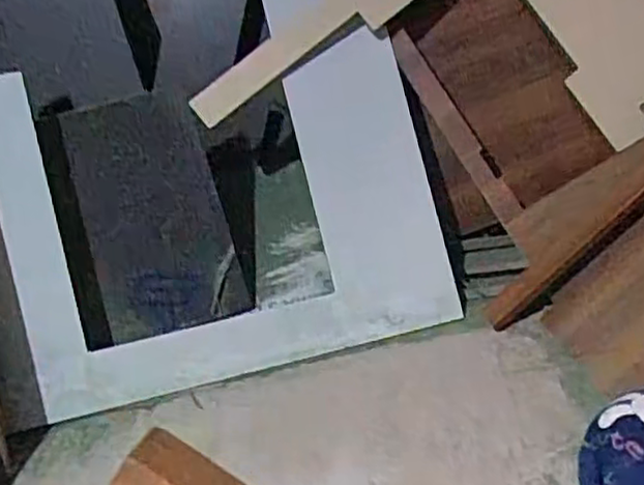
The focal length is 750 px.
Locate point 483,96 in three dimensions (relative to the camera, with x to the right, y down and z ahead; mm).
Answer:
(295, -267, 1370)

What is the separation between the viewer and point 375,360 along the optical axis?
3.875ft

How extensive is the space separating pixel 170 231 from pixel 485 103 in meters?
0.61

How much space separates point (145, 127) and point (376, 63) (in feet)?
1.27

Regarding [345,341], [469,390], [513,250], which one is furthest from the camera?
[513,250]

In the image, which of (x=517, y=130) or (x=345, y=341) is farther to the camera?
(x=517, y=130)

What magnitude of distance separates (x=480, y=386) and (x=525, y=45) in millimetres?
574

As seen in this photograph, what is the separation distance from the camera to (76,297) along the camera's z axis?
1.09 meters

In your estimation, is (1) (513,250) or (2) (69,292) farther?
(1) (513,250)

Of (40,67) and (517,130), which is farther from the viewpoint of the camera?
(517,130)

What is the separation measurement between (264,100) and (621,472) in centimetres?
93.4

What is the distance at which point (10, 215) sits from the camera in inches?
41.45

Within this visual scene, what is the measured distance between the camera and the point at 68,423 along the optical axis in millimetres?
1067

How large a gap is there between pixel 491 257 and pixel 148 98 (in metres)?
0.65

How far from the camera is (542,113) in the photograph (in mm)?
1382

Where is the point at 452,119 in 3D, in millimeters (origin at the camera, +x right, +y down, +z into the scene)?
(224, -210, 1279)

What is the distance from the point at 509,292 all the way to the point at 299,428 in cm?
44.3

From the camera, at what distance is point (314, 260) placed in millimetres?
1310

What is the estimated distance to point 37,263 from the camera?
1.06m

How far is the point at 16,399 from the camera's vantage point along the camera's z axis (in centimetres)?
102.9

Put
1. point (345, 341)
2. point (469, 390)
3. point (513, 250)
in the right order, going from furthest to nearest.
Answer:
point (513, 250)
point (345, 341)
point (469, 390)

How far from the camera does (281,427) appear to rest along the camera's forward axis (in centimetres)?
103.9

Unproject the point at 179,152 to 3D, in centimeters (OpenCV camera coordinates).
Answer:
(-22.6, -14.2, 119.2)
